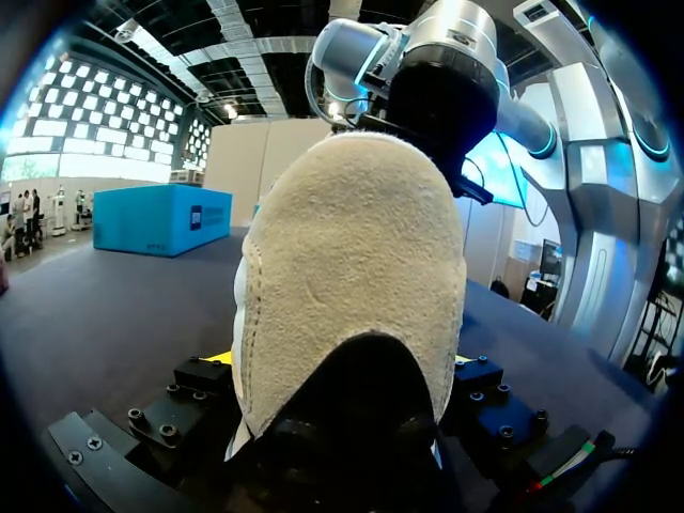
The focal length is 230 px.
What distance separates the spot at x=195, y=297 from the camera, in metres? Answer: 0.22
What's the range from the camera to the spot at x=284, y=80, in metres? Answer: 4.00
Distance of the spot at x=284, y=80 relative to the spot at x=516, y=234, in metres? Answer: 5.65
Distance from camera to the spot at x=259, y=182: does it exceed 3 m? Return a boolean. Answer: False
